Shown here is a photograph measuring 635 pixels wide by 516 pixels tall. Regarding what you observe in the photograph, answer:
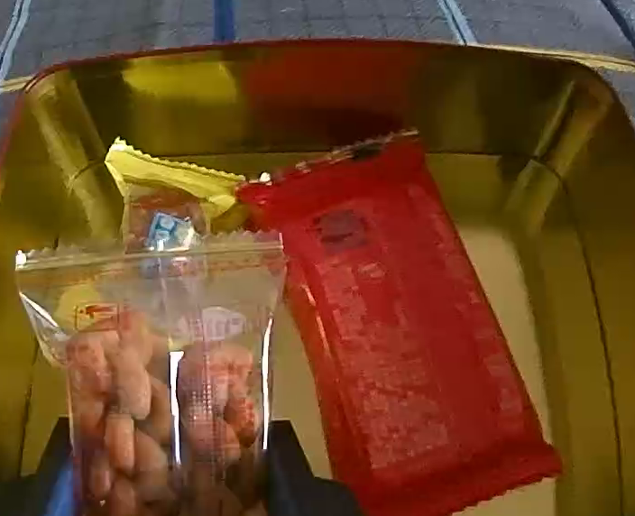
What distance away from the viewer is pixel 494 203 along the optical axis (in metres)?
0.181

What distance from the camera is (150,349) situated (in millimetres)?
106

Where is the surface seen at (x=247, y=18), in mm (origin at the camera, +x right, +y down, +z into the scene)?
(-26, -104, 224)

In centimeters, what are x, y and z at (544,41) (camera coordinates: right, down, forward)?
(11.0, -9.8, 22.8)

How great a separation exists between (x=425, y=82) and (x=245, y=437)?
0.112m

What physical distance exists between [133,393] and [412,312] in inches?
2.95

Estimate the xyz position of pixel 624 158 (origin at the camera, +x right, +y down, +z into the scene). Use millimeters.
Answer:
(91, -29, 141)

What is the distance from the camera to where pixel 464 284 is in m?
0.149

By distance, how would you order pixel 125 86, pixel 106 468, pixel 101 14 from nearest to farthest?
pixel 106 468, pixel 125 86, pixel 101 14

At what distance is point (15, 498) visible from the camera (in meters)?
0.075

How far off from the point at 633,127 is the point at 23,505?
0.169 m

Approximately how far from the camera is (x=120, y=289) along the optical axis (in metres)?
0.109

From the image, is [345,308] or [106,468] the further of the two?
[345,308]

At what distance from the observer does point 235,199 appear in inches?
6.47

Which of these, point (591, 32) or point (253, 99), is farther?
point (591, 32)

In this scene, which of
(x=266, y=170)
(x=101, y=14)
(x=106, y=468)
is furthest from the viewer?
(x=101, y=14)

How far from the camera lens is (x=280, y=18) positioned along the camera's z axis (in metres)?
0.224

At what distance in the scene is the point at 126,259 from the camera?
0.111 metres

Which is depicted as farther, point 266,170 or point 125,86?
point 266,170

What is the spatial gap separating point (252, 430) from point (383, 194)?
0.083 m

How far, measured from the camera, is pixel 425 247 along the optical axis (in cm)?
15.3

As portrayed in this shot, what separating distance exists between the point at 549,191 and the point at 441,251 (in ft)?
0.193

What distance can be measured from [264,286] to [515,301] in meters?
0.088
